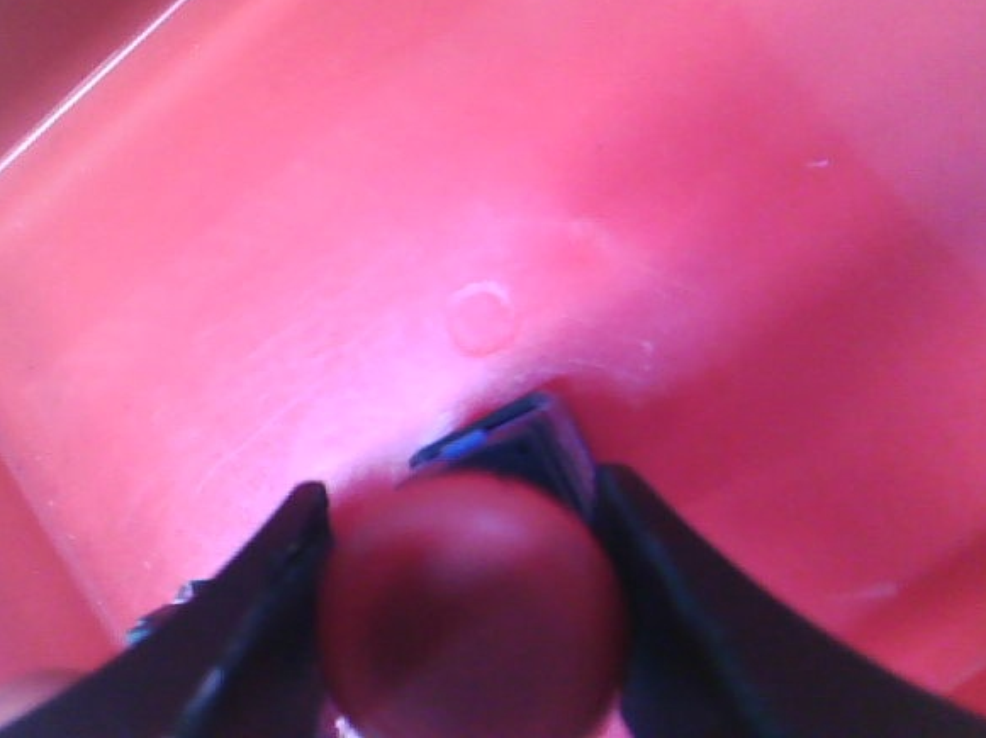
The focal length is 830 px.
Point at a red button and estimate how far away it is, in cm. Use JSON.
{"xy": [470, 603], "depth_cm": 8.9}
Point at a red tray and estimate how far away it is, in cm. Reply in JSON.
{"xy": [257, 229], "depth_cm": 19.4}
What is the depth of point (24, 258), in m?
0.208
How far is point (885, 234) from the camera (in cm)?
16.3
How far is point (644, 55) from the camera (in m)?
0.176
